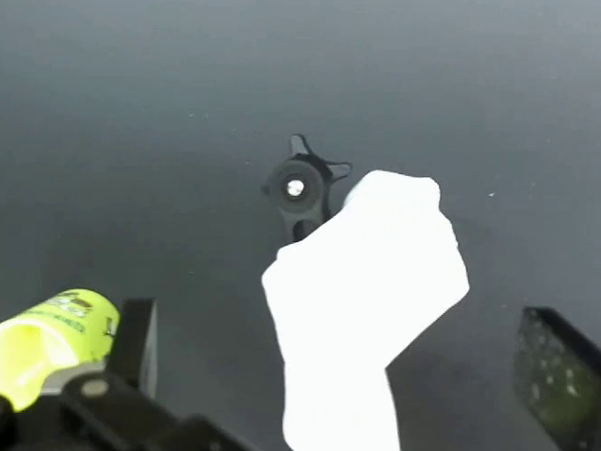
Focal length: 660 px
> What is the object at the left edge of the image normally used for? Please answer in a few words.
Holding drinks.
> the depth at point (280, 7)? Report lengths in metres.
approx. 0.512 m
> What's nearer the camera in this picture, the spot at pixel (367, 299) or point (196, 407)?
the spot at pixel (367, 299)
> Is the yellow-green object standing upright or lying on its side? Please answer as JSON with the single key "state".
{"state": "lying on its side"}
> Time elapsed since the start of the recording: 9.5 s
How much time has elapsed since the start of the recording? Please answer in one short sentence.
The elapsed time is 9.5 s.
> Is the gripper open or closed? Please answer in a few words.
The gripper is open.
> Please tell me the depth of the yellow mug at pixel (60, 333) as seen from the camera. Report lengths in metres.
approx. 0.479 m
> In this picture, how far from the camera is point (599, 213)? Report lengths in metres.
approx. 0.509 m
